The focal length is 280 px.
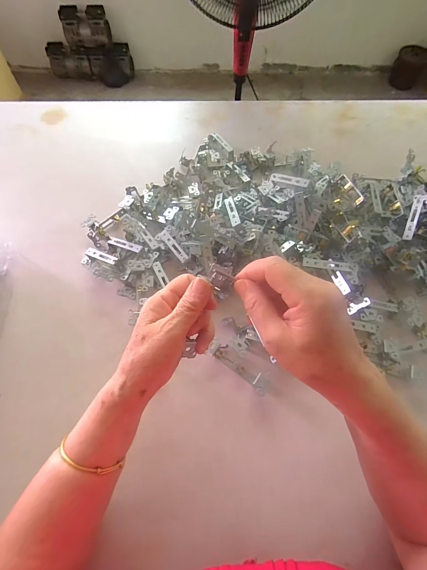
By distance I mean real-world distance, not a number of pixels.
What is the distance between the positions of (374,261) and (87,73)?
8.500 ft

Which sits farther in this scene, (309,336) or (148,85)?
(148,85)

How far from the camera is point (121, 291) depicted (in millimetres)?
473

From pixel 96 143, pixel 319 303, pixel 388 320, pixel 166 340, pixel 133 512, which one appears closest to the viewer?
pixel 319 303

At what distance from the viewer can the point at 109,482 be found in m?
0.31

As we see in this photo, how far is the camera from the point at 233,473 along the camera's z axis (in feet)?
1.19

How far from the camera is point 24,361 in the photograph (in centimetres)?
42.4

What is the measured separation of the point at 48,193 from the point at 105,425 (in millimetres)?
489

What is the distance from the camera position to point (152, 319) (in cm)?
27.7

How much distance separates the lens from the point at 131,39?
2.20 m

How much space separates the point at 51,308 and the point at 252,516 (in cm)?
41.1

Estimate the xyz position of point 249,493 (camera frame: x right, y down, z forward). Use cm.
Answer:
(4.5, 26.1, 35.3)

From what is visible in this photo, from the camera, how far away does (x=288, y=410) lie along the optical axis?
15.19 inches

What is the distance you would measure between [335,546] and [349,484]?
0.07 meters

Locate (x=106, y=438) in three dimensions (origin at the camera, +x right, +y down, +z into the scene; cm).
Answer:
(-10.4, 14.9, 27.4)

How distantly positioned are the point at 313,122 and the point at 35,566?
0.84 metres

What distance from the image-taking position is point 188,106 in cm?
69.3

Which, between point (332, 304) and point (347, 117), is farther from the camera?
point (347, 117)

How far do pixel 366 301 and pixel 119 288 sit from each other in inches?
15.05

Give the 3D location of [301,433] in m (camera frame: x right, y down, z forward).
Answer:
(0.117, 0.197, 0.375)

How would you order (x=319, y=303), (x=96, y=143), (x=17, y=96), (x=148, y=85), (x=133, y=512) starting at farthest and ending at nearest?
1. (x=148, y=85)
2. (x=17, y=96)
3. (x=96, y=143)
4. (x=133, y=512)
5. (x=319, y=303)

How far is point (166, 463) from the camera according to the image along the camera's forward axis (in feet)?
1.21

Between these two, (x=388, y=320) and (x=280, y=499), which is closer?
(x=280, y=499)
